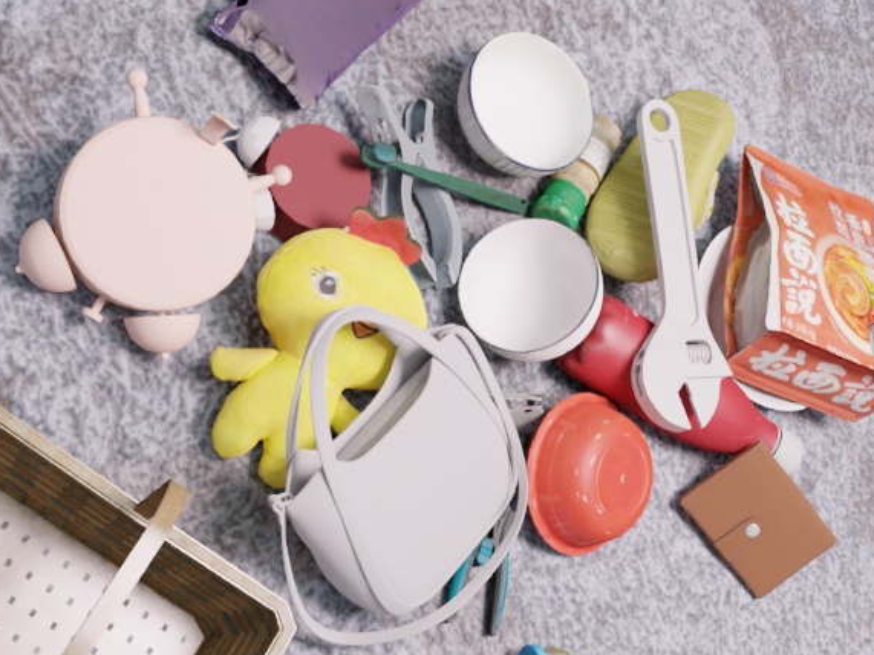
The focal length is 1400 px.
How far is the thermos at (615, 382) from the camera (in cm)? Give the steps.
Opposite edges: (592, 327), (797, 471)
Physical size across the view ≈ 20.9 cm
Size in the image = √((797 - 592)² + (471 - 327)²) = 251 px
Distance = focal length · physical size / size in the image = 1400 · 20.9 / 251 = 116.6 cm
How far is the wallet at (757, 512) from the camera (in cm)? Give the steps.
Opposite edges: (716, 469), (795, 574)
Physical size across the view ≈ 11.0 cm
Size in the image = √((795 - 716)² + (574 - 469)²) = 131 px
Distance = focal length · physical size / size in the image = 1400 · 11.0 / 131 = 117.6 cm
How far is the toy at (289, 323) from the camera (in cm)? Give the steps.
Opposite edges: (384, 245), (221, 459)
Physical size across the view ≈ 19.3 cm
Size in the image = √((384 - 221)² + (459 - 245)²) = 269 px
Distance = focal length · physical size / size in the image = 1400 · 19.3 / 269 = 100.4 cm
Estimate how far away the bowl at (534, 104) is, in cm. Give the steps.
Opposite edges: (523, 31), (524, 174)
Physical size across the view ≈ 11.6 cm
Size in the image = √((524 - 523)² + (174 - 31)²) = 143 px
Distance = focal length · physical size / size in the image = 1400 · 11.6 / 143 = 113.6 cm
